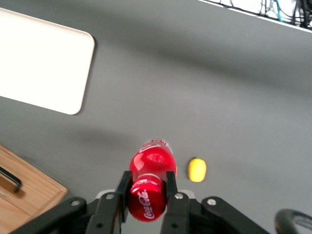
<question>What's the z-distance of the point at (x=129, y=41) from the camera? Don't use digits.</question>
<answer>five hundred ninety-one millimetres</answer>
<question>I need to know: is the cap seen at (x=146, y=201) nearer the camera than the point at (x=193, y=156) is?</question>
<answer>yes</answer>
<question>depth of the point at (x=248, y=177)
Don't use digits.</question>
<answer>six hundred forty-nine millimetres</answer>
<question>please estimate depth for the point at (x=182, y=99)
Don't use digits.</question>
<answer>six hundred fourteen millimetres</answer>
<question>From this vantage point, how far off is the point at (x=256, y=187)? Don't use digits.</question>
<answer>six hundred fifty-three millimetres</answer>
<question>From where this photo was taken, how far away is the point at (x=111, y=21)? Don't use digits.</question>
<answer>five hundred eighty-three millimetres</answer>
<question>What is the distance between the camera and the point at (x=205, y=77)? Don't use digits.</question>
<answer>six hundred five millimetres</answer>
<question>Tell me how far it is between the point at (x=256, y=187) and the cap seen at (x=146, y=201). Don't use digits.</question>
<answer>six hundred sixty-four millimetres</answer>
